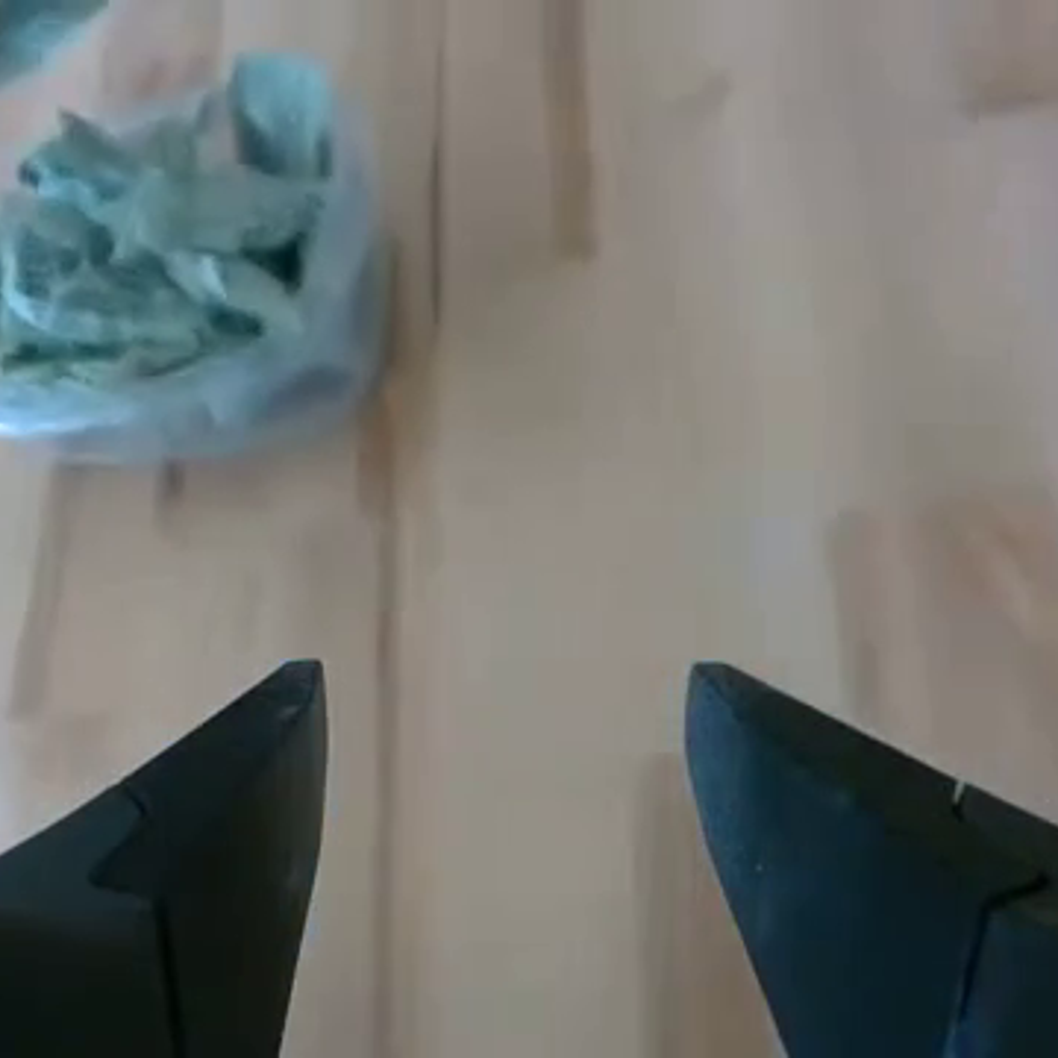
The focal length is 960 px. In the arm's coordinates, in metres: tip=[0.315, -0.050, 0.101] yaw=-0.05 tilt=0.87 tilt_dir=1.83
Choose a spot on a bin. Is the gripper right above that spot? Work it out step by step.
Bin: at (136, 280)
Spot straight below the gripper: (642, 840)
Error right in the image ≈ -0.107 m
Error up in the image ≈ 0.139 m
Image right, in the arm's axes = (cos(yaw), sin(yaw)) = (cos(-0.05), sin(-0.05)) = (0.999, -0.050)
Image up, in the arm's axes = (-sin(yaw), cos(yaw)) = (0.050, 0.999)
Move = error right * image right + error up * image up = -0.107 * (0.999, -0.050) + 0.139 * (0.050, 0.999) = (-0.100, 0.144) m
Target = tip + move = (0.315, -0.050) + (-0.100, 0.144) = (0.215, 0.094) m
Length of the move = sqrt((-0.100)^2 + 0.144^2) = 0.175 m
Lined up (within 0.02 m)? 0.175 >= 0.02, so no
